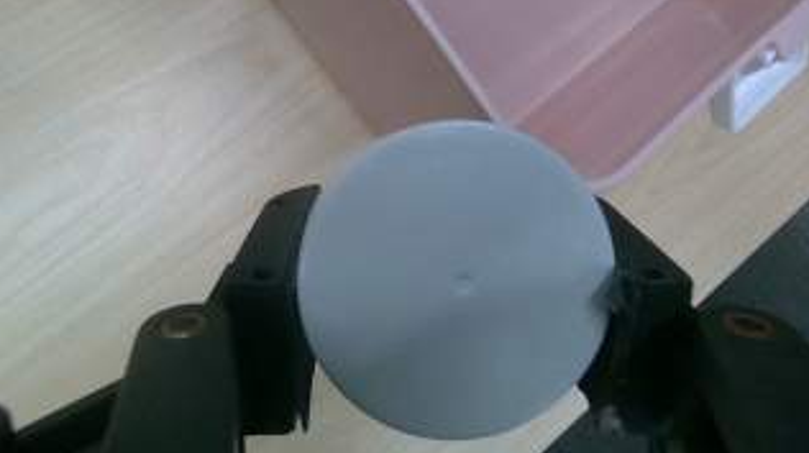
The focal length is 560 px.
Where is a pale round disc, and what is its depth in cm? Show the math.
Position in the image: (456, 264)
Opposite edges: (455, 124), (455, 438)
Size in pixels = 438 - 124 = 314 px
True size: about 4.3 cm
Distance from the camera = focal length * true size / size in pixels = 560 * 4.3 / 314 = 7.7 cm
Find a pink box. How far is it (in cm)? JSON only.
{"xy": [554, 11], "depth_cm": 29.4}
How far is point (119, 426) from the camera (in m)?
0.05
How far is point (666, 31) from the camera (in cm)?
26.9
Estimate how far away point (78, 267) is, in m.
0.24
